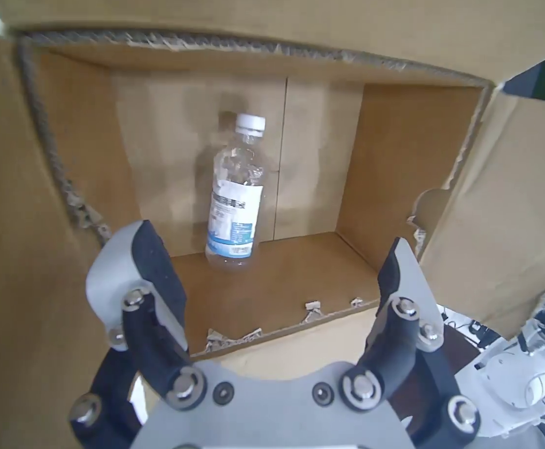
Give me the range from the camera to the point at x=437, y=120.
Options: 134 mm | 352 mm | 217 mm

217 mm

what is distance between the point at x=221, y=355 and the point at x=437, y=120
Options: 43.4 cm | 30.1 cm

30.1 cm

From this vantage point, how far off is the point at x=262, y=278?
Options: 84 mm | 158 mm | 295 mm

295 mm

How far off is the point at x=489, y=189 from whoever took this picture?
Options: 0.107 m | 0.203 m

0.203 m

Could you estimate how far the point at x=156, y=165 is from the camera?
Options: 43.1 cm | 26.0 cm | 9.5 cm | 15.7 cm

26.0 cm

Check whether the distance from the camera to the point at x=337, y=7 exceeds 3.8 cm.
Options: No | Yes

Yes

